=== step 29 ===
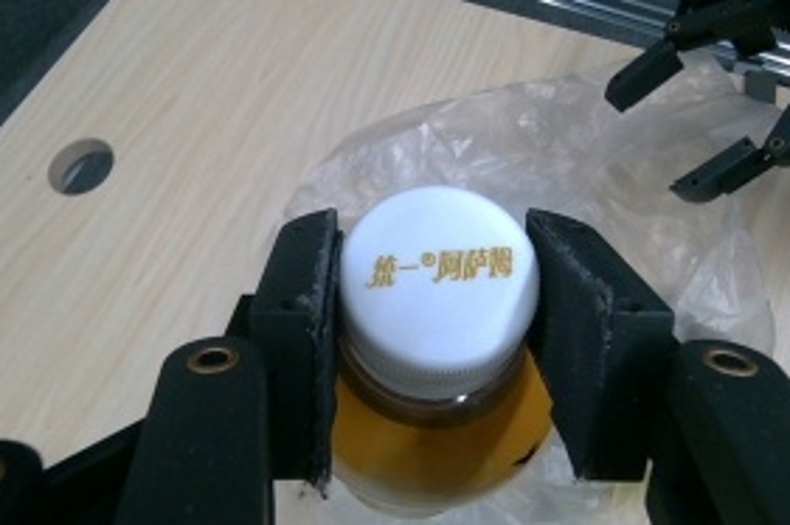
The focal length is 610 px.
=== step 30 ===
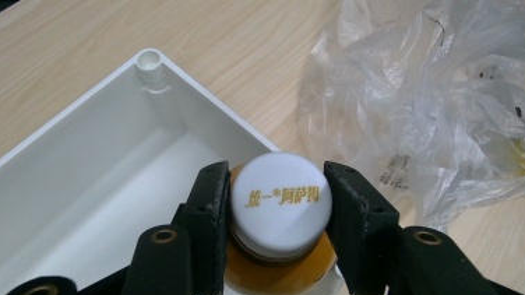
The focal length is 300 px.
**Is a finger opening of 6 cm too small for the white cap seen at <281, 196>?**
No

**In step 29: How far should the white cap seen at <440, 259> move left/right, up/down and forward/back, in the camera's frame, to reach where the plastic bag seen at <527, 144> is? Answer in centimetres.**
Right by 8.6 cm, up by 5.5 cm and forward by 30.4 cm

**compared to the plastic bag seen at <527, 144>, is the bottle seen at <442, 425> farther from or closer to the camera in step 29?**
Closer

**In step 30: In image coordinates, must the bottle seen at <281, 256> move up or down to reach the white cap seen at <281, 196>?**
Up

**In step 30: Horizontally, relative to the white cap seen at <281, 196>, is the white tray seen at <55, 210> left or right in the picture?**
Left

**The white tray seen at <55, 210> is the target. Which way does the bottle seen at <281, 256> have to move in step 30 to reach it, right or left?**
Left

